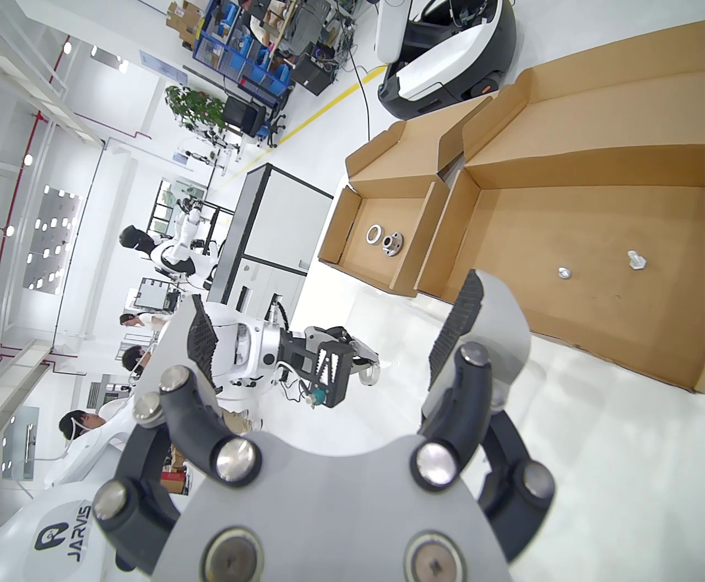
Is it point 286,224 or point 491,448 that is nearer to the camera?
point 491,448

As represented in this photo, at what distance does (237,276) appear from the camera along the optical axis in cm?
100.7

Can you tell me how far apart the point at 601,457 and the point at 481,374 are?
346 millimetres

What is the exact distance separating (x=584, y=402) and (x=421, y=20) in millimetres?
1855

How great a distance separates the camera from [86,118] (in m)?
4.493

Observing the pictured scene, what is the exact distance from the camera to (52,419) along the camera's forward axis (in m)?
4.535

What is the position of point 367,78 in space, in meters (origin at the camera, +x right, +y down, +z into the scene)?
(0.275, -1.945, 2.417)

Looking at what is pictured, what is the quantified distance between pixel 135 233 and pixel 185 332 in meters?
2.365

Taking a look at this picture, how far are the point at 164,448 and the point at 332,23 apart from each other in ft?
14.989

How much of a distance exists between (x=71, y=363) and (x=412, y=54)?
7.234 metres

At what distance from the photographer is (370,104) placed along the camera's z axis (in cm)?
226.2

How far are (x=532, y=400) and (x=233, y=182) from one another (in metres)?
5.159

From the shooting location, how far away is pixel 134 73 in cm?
456.5

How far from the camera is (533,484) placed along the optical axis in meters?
0.061

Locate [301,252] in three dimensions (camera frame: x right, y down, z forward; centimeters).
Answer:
(-16.8, -13.2, 114.7)

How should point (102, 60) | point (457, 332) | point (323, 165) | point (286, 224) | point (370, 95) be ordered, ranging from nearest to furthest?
point (457, 332) < point (286, 224) < point (370, 95) < point (323, 165) < point (102, 60)

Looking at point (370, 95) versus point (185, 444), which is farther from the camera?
point (370, 95)

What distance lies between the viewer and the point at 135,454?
6.7 centimetres

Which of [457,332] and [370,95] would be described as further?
[370,95]

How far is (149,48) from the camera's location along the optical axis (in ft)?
11.558

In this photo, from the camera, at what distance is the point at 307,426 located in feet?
2.336

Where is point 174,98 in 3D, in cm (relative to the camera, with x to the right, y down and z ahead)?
(-287.7, -327.1, 448.1)

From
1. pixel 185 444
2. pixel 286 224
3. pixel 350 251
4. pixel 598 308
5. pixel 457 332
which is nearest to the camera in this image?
pixel 185 444
